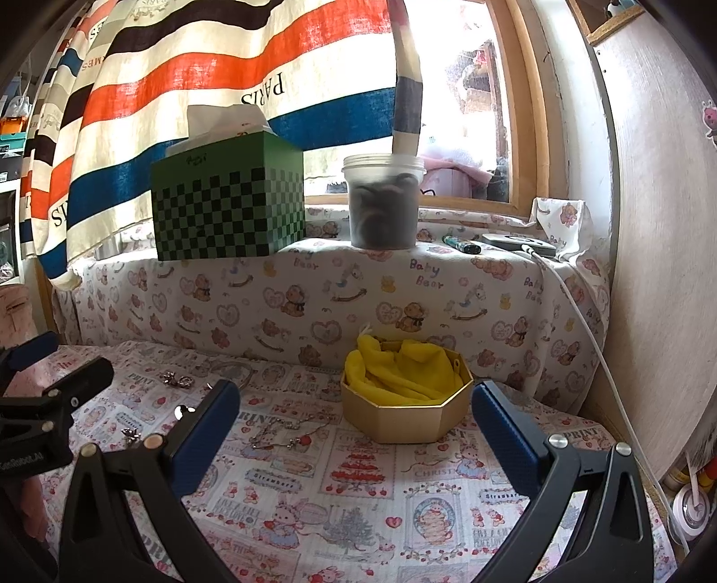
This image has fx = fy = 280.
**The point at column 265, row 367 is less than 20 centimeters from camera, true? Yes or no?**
No.

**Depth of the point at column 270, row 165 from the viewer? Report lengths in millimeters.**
Approx. 245 millimeters.

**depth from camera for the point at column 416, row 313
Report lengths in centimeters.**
Approx. 29.0 centimeters.

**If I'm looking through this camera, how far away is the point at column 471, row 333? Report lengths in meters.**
Approx. 0.287 meters.

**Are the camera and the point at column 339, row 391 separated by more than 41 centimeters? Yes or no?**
No.

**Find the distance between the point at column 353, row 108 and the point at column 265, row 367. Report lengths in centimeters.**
Approx. 33.2 centimeters.

